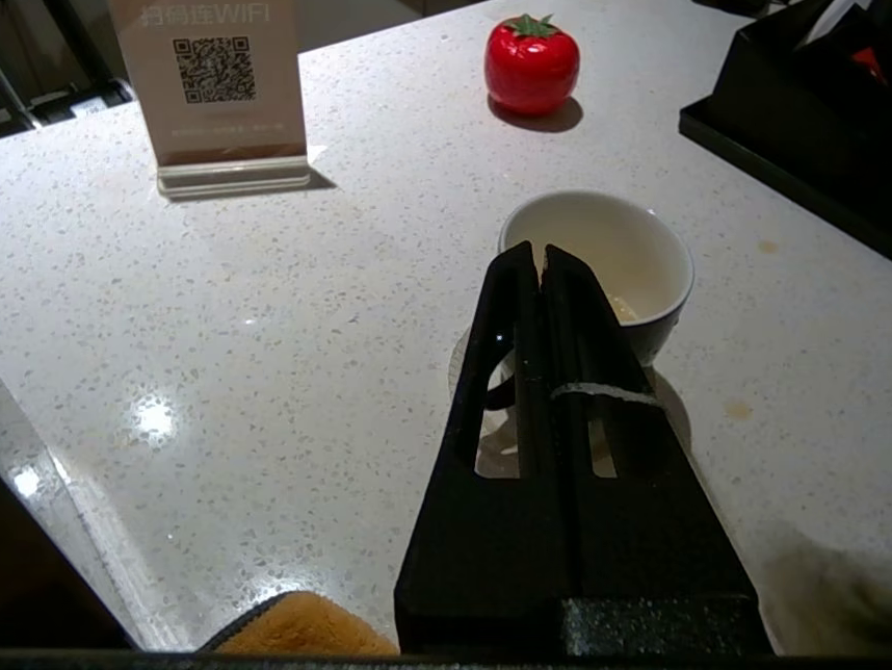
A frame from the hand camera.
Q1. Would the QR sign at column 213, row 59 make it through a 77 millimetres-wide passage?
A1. yes

